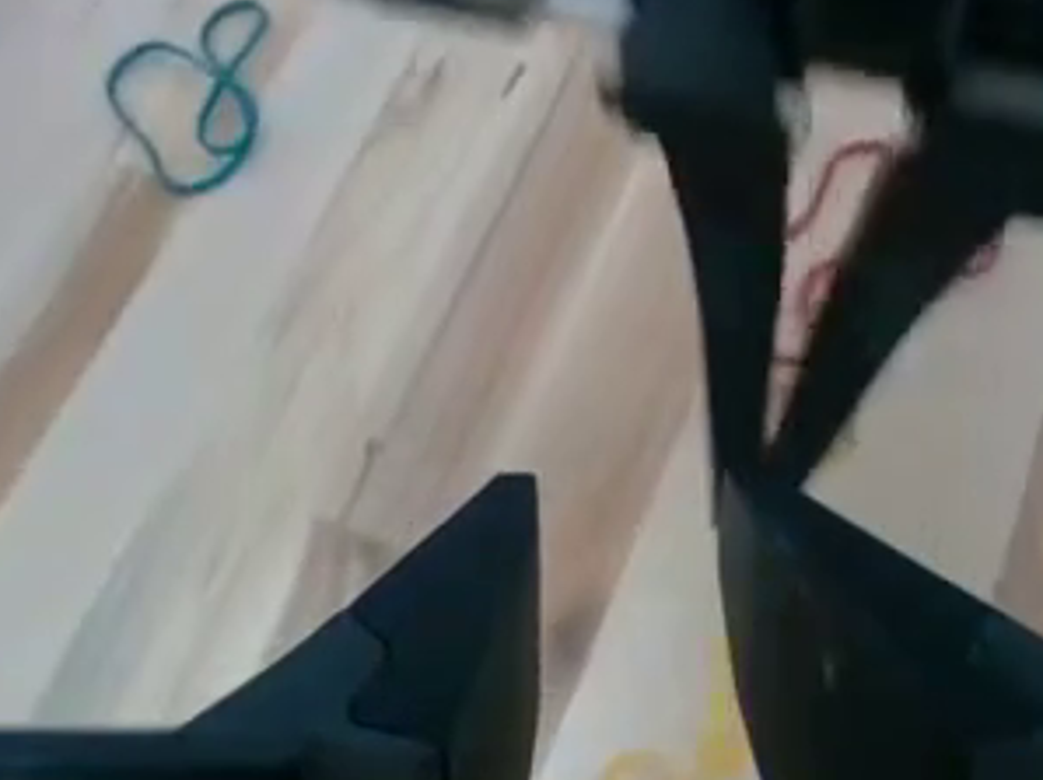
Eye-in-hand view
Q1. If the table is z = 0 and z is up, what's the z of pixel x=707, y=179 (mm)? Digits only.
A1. 144

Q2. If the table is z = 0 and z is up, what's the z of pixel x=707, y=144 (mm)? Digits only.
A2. 150

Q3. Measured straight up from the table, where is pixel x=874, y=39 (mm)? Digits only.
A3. 153

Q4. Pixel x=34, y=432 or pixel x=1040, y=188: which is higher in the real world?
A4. pixel x=1040, y=188

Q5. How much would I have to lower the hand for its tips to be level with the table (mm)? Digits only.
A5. 184

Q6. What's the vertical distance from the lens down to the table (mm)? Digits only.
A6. 291

